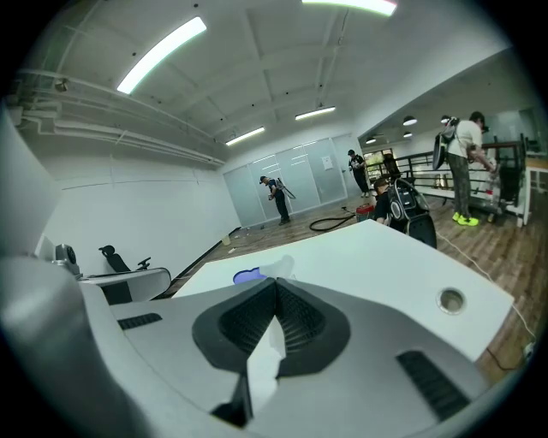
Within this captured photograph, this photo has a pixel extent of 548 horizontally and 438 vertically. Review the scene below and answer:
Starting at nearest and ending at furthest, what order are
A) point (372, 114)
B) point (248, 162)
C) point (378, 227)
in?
point (378, 227) → point (372, 114) → point (248, 162)

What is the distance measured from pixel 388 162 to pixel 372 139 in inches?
133.16

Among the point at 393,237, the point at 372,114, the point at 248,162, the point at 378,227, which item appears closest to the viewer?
the point at 393,237

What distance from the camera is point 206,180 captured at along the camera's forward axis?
3.910 metres

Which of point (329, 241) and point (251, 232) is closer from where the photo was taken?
point (329, 241)

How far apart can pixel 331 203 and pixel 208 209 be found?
161.07 inches

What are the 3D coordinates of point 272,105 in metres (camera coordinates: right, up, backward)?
(-0.062, 3.170, -3.033)

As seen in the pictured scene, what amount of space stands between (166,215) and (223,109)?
10.204ft

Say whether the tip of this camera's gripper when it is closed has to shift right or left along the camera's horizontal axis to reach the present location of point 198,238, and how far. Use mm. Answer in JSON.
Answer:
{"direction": "left", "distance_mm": 1939}

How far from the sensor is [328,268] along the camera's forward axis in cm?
34.1

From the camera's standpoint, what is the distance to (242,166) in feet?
15.073

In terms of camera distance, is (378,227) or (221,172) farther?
(221,172)

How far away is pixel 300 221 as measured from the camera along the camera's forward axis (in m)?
3.506

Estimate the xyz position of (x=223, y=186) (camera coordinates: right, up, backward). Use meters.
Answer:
(-2.015, 1.185, -4.768)

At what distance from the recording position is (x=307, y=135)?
13.327ft

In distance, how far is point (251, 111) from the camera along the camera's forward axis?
314.4cm

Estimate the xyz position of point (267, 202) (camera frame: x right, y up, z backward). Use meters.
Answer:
(-0.272, 0.528, -4.785)

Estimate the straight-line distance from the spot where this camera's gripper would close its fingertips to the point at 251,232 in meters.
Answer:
4.012

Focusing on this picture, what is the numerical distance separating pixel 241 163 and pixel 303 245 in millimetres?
4769

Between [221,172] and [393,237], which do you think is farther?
[221,172]

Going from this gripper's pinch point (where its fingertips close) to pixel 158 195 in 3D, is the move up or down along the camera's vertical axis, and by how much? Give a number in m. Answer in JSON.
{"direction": "up", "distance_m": 0.498}

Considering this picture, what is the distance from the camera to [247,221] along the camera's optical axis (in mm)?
5045

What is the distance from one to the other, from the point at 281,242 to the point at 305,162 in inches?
124.61

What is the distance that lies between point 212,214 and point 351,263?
409.5cm

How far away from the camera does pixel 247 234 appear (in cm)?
382.8

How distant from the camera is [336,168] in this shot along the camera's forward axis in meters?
4.190

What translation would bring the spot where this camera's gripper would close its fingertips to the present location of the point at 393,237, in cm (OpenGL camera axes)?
(39.8, -1.6, -23.0)
